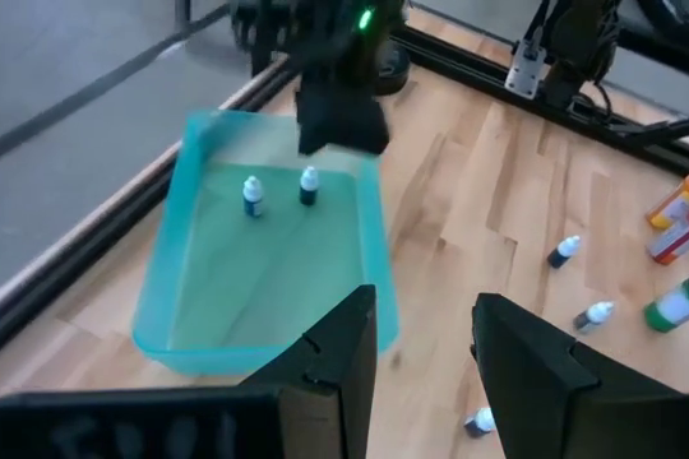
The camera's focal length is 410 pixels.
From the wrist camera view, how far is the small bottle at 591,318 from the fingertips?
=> Approximately 366 millimetres.
